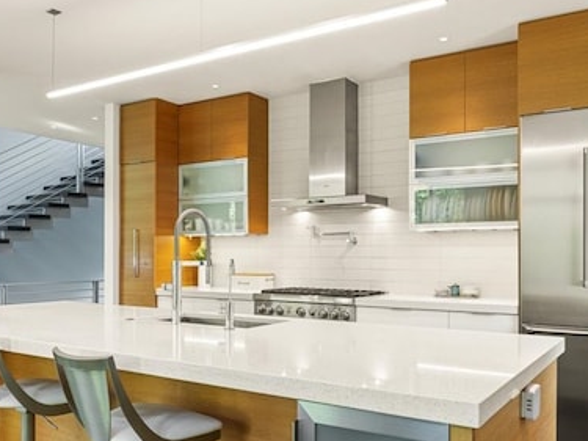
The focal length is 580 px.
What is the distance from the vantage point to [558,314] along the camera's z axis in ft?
12.6

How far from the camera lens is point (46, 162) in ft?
32.5

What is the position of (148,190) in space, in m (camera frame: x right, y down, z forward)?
(-1.49, -0.30, 5.95)

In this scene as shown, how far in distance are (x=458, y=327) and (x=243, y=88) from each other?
3036 mm

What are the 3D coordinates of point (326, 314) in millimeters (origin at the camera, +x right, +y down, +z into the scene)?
(268, 771, 4725)

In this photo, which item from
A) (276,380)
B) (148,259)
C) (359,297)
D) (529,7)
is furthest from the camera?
(148,259)

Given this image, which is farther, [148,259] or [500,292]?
[148,259]

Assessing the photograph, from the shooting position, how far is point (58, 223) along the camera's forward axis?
9616 mm

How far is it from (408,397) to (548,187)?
294 centimetres

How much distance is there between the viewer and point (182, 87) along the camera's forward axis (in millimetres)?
5628

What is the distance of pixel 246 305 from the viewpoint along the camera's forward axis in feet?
17.2

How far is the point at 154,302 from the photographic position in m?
5.82

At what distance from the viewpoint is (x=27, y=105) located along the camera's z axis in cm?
647

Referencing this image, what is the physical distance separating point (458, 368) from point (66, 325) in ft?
6.00

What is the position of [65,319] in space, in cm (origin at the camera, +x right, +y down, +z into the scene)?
(-117, 51, 293)

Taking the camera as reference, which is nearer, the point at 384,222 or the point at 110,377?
the point at 110,377

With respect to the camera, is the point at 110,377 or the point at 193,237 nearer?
the point at 110,377

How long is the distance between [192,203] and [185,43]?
6.46 ft

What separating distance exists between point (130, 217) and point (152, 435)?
446 cm

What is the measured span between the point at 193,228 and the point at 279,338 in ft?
12.9

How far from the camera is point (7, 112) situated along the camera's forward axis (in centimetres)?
674

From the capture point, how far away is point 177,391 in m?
2.39

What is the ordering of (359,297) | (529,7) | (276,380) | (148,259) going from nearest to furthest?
(276,380), (529,7), (359,297), (148,259)
